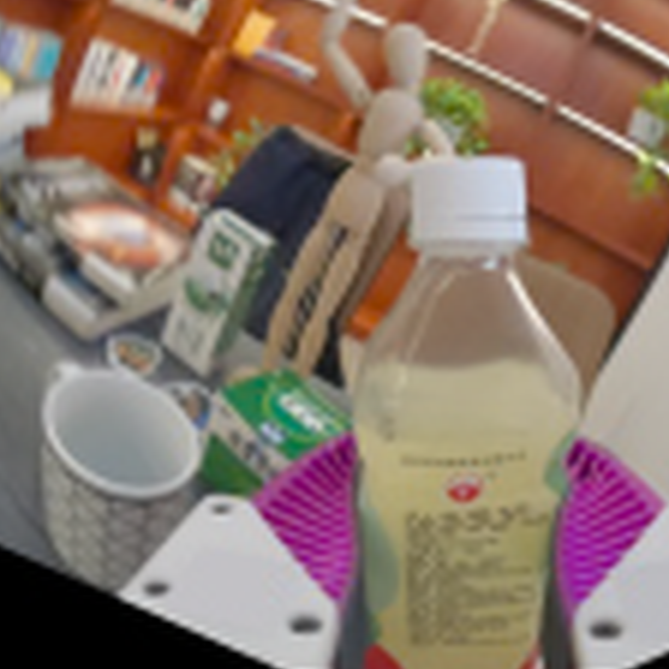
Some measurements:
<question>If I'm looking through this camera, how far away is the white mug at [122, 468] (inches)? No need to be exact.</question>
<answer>Roughly 11in.</answer>
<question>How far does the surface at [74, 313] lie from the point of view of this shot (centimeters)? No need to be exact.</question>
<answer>Its depth is about 40cm.</answer>
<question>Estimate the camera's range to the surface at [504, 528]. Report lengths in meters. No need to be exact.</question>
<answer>Somewhere near 0.11m.</answer>
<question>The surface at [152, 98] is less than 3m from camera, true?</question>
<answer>Yes.</answer>
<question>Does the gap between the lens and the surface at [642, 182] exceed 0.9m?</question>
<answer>Yes.</answer>
